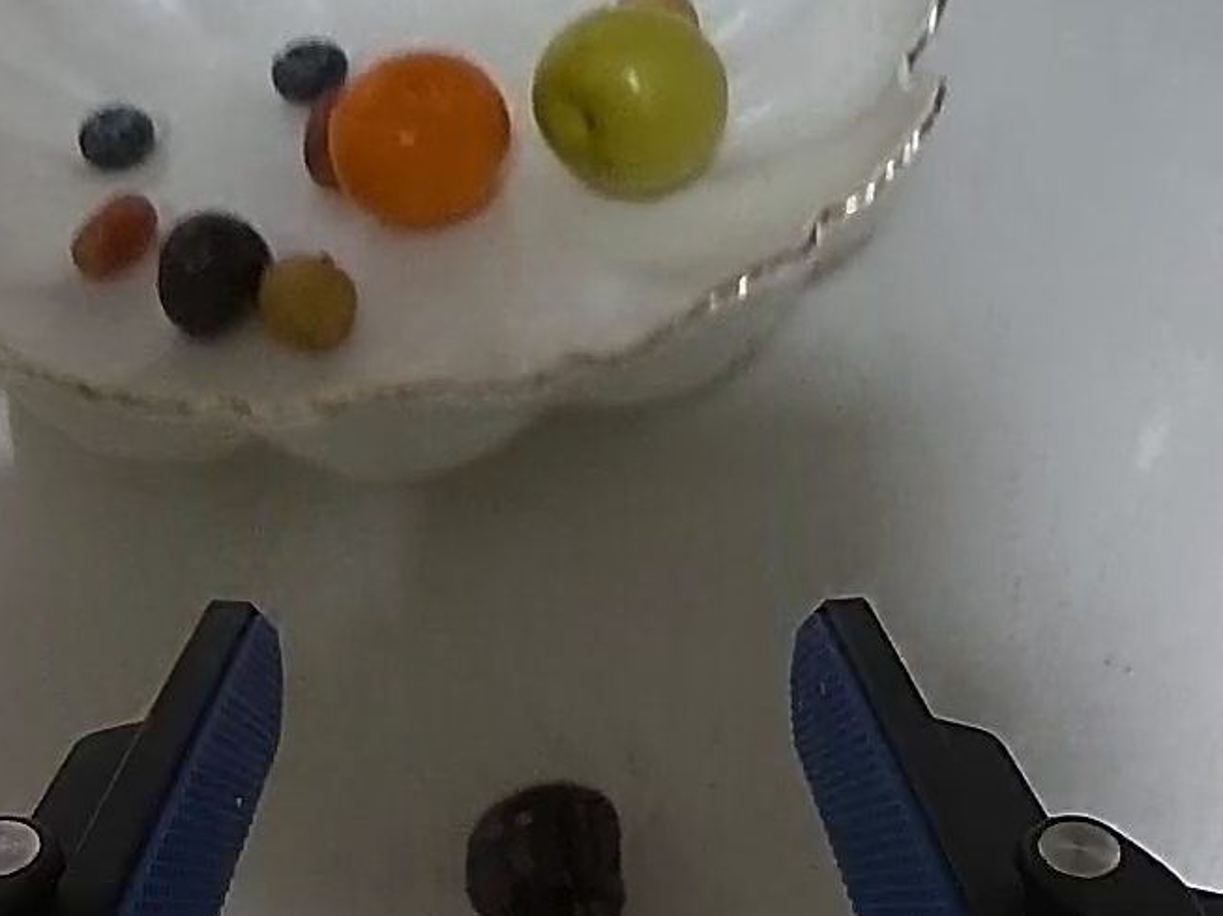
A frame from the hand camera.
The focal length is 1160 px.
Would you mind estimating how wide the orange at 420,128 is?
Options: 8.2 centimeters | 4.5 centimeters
4.5 centimeters
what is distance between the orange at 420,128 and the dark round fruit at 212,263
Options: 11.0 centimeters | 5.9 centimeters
5.9 centimeters
